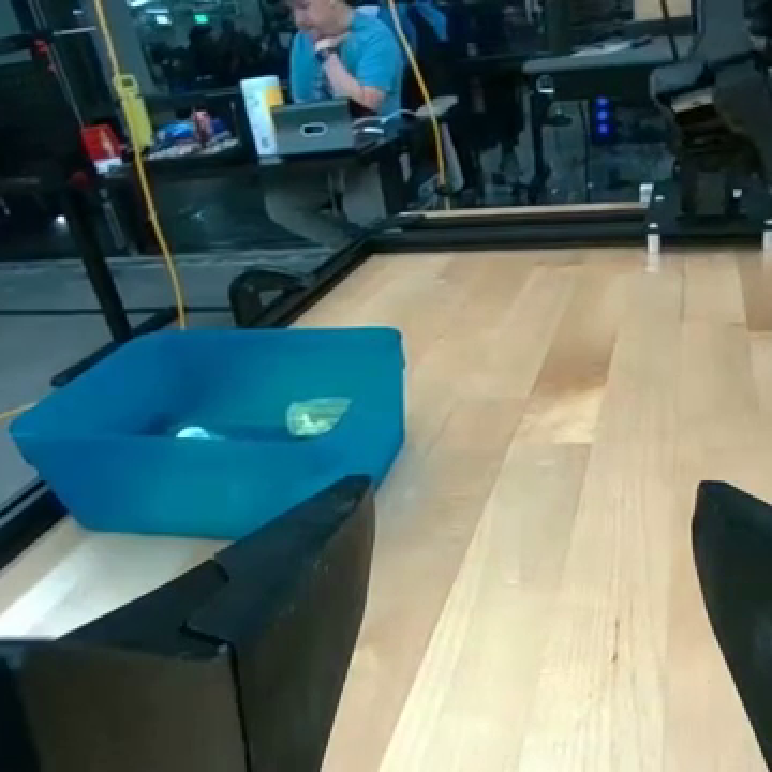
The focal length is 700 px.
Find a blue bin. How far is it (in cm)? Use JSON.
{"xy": [140, 481], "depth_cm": 34.1}
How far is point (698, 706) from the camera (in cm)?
24.4
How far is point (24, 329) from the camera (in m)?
3.326
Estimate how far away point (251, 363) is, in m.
0.440
